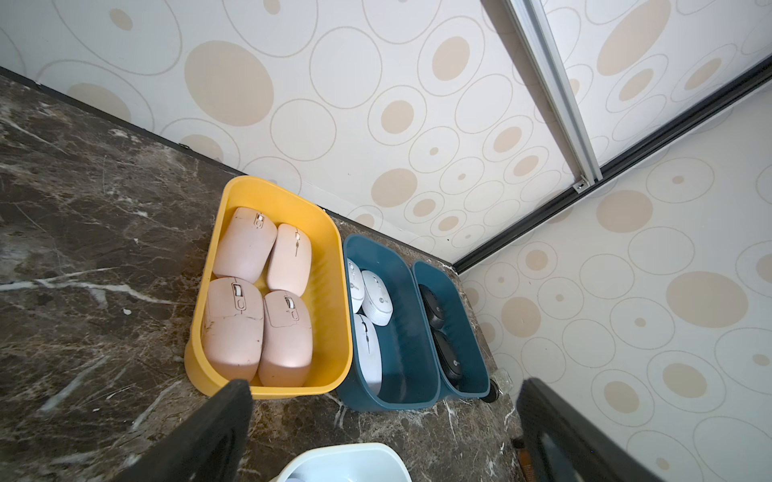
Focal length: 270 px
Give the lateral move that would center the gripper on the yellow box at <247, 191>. Centering the tool tip on the yellow box at <247, 191> calls for a sideways translation of 17.7 centimeters to the left.
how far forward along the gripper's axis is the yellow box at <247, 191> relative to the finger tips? The yellow box at <247, 191> lies ahead of the gripper tips, along the gripper axis, by 28.1 centimeters.
